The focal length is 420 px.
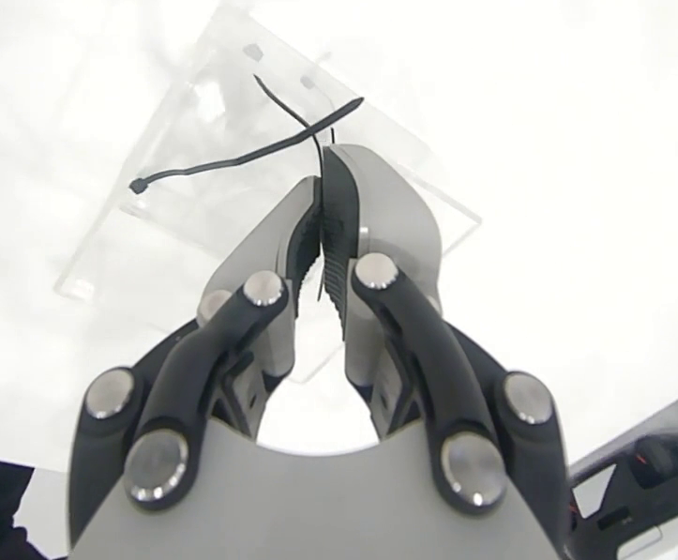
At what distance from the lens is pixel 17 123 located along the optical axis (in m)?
0.13

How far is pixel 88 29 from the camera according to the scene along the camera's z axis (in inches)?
4.20

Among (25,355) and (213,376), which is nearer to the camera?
(213,376)

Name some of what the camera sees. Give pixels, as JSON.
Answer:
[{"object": "clear plate", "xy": [408, 167]}, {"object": "black zip tie", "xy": [287, 108]}]

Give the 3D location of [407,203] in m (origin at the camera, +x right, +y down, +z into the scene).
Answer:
(0.017, -0.020, 0.104)

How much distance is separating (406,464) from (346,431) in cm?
23.0

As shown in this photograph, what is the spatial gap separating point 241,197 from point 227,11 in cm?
6.9

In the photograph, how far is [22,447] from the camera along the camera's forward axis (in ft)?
0.87

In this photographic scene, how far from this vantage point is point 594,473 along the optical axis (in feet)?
6.51

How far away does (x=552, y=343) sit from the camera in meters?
0.25

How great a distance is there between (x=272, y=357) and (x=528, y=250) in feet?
0.48

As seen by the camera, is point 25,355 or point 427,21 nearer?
point 427,21

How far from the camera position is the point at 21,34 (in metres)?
0.10

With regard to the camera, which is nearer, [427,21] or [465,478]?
[465,478]

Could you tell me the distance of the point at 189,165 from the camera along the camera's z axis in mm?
145

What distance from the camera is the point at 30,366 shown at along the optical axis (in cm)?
21.6

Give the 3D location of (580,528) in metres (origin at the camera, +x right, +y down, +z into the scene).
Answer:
(0.936, 0.912, 2.006)

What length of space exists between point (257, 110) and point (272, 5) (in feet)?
0.12
